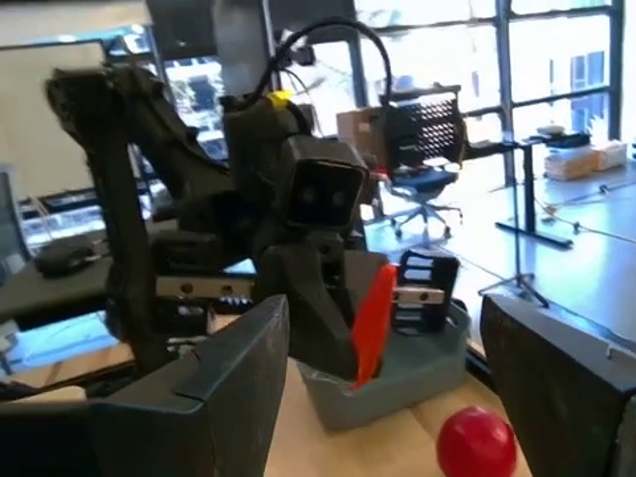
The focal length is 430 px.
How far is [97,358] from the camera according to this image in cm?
71.3

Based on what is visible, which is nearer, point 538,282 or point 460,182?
point 538,282

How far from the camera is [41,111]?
8.999ft

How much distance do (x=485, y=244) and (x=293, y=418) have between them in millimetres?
3070

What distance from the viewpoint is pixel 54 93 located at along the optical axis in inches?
17.72

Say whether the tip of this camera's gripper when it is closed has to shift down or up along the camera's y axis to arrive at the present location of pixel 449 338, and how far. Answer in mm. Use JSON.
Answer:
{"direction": "down", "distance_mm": 106}

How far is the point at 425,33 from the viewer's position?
12.008ft

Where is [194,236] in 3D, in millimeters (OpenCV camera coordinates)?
(-63, -1, 225)

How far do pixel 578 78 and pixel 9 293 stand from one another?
5.09 m

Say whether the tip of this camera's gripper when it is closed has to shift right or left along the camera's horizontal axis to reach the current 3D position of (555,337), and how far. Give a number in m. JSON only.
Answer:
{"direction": "right", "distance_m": 0.025}

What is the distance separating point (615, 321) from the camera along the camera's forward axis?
1999 mm

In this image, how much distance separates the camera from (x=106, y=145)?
486 millimetres

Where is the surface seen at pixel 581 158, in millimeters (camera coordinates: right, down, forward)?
(2759, -843, 4278)

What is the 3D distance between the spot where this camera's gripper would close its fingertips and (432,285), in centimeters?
17.2

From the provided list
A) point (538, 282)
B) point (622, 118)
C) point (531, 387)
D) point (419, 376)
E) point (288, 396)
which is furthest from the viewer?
point (622, 118)

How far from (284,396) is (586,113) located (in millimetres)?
5094

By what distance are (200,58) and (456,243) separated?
2.48 meters

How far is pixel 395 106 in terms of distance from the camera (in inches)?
91.06

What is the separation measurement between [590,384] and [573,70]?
5240mm

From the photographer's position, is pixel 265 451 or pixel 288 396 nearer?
pixel 265 451

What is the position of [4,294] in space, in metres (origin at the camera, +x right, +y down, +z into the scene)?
(-0.631, 0.114, 0.912)

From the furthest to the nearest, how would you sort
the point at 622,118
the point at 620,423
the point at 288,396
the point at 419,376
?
the point at 622,118 > the point at 288,396 > the point at 419,376 > the point at 620,423

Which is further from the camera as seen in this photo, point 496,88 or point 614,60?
point 614,60

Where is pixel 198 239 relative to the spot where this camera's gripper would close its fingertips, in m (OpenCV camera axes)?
(-0.080, -0.019, 0.116)

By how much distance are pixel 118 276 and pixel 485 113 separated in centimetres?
411.1

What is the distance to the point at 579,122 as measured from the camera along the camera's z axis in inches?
173.02

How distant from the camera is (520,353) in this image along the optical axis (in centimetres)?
8.3
